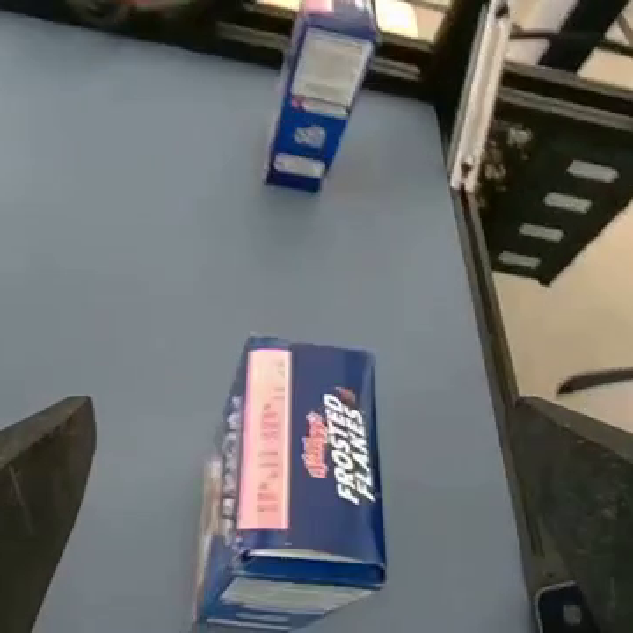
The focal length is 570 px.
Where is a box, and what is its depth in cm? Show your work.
Location: (329, 53)
Edge pixels: (280, 80), (352, 100)
Size in pixels = √((352 - 280)² + (100 - 80)²) = 75 px
Real size ≈ 4.5 cm
Distance from the camera = focal length × real size / size in pixels = 570 × 4.5 / 75 = 34.2 cm
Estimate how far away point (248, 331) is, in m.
0.334
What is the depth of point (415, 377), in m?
0.338
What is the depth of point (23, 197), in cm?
35.6
